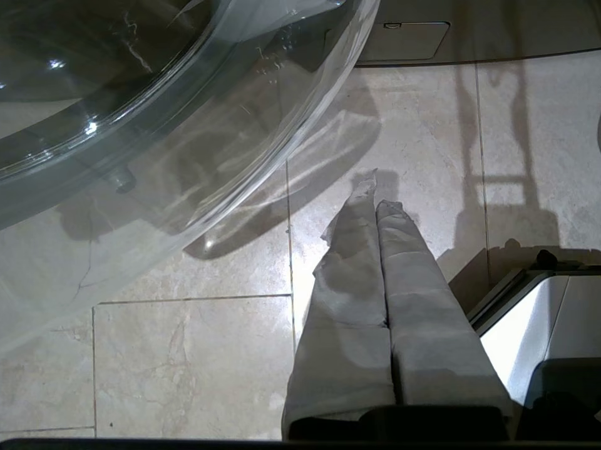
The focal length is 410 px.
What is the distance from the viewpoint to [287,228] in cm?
67.8

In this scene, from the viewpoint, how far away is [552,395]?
0.397 m

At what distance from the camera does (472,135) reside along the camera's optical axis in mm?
663

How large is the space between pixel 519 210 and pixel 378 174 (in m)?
0.245

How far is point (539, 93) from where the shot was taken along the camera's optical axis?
2.161 ft

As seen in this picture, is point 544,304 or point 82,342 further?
point 82,342

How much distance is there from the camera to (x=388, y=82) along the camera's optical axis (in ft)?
2.228

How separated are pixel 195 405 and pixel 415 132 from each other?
0.579 metres

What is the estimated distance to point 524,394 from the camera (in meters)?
0.400

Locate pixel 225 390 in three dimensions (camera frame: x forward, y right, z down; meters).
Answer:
(0.667, -0.121, 0.270)

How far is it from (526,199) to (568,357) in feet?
1.075

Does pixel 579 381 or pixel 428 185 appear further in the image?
pixel 428 185

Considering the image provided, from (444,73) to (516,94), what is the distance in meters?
0.128

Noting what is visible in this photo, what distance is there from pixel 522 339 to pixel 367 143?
0.395 meters

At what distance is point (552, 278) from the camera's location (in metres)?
0.401

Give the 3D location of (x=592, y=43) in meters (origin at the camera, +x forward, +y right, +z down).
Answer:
(0.622, 0.478, -0.299)

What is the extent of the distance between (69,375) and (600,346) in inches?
29.80

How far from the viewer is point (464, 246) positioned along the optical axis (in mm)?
653

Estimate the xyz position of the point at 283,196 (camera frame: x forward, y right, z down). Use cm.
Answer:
(68.2, -2.7, -4.7)

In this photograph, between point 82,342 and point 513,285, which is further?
point 82,342

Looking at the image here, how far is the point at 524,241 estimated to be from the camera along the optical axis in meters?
0.645
